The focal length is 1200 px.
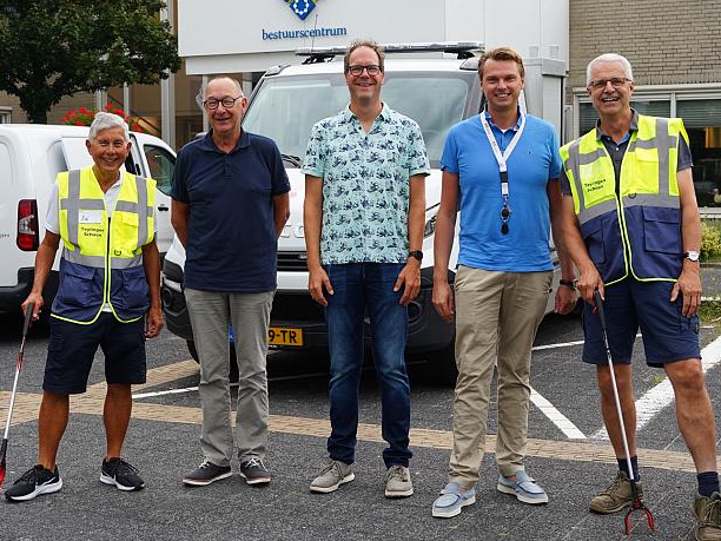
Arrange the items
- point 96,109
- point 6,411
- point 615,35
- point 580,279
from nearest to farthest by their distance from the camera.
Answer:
point 580,279 → point 6,411 → point 615,35 → point 96,109

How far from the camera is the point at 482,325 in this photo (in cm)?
534

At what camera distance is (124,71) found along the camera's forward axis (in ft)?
86.0

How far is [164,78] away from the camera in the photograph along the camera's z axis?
27.9 metres

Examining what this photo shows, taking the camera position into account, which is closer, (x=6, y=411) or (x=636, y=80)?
(x=6, y=411)

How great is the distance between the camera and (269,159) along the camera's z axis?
5.88 meters

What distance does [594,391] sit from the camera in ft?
26.3

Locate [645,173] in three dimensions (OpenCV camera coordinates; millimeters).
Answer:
(1186, -403, 5017)

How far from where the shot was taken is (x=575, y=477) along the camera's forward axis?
582cm

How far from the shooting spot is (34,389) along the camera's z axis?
27.7ft

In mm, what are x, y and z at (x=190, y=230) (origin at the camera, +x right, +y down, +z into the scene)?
(-832, -196, 5861)

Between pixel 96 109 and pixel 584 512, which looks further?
pixel 96 109

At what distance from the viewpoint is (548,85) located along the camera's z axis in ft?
30.9

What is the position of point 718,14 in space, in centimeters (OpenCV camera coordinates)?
(589, -421, 1981)

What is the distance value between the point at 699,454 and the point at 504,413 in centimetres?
93

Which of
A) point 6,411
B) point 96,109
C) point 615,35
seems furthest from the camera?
point 96,109

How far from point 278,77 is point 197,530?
4749 mm

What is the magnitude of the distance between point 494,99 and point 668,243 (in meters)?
0.98

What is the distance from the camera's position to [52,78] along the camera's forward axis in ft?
99.8

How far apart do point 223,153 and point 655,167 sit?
6.71 feet

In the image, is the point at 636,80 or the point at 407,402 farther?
the point at 636,80

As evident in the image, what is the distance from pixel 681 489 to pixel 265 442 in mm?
1997

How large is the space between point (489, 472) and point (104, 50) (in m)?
22.4
